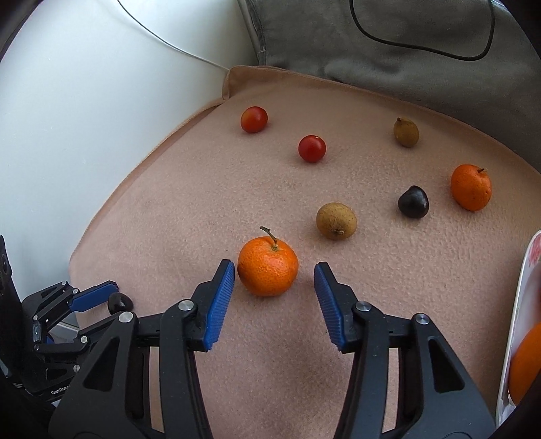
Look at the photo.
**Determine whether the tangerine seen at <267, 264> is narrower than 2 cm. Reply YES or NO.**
NO.

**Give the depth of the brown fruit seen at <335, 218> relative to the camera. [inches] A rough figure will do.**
5

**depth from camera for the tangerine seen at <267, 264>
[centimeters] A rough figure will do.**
11

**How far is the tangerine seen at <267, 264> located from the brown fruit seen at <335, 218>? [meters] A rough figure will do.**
0.05

